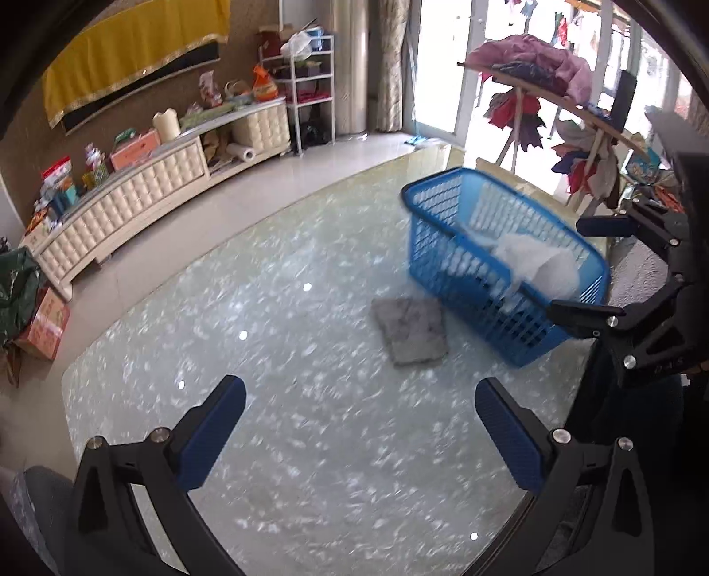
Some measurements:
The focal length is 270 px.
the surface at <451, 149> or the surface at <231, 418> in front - The surface at <231, 418>.
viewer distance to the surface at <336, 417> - 26.8 cm.
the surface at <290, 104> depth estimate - 130.9 cm.
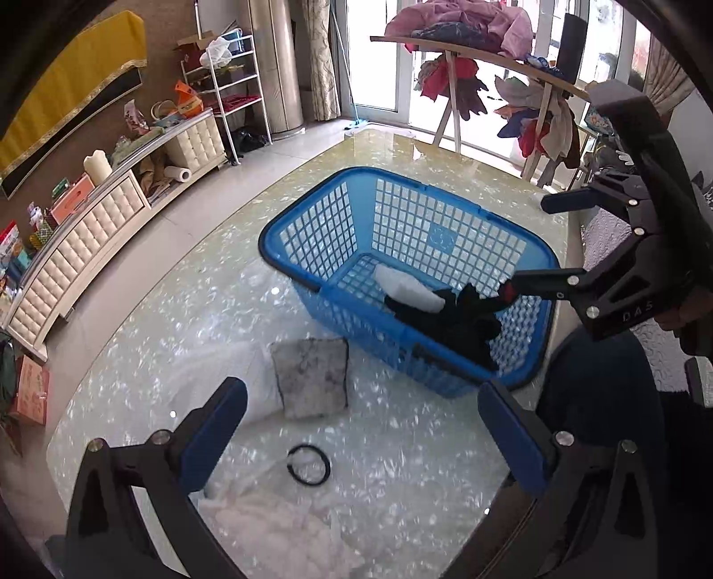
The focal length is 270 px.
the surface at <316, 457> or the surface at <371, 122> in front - The surface at <316, 457>.
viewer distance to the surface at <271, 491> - 22.5 cm.
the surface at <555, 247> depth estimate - 41.3 cm.
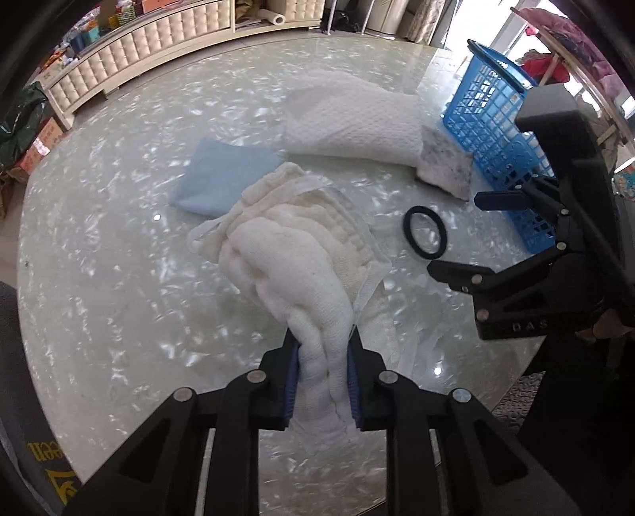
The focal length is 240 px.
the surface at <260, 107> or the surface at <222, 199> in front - The surface at <222, 199>.
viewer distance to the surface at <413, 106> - 18.6 cm.
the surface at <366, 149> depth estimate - 19.1 cm.
